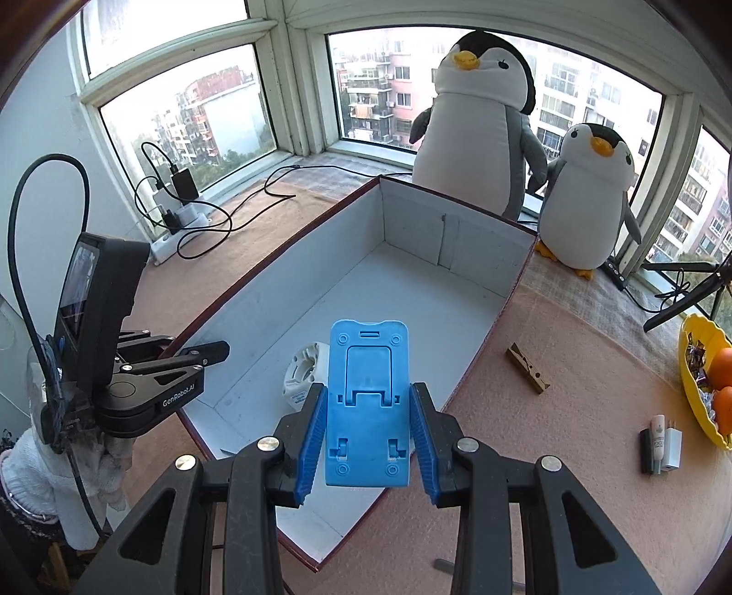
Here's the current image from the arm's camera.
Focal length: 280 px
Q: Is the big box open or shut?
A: Open at the top
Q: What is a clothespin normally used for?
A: Hanging laundry on a line
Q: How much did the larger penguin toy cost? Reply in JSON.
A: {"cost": null, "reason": "can't tell from the photo"}
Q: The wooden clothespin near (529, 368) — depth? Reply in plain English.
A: It's 24.3 centimeters away.
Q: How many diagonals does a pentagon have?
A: A pentagon has five diagonals.
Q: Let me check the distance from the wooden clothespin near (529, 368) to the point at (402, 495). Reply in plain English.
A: Estimated: 16.8 centimeters.
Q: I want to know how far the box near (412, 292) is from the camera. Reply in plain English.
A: The camera is 32.1 centimeters from the box near (412, 292).
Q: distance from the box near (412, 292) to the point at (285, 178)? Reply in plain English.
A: Approximately 40.8 centimeters.
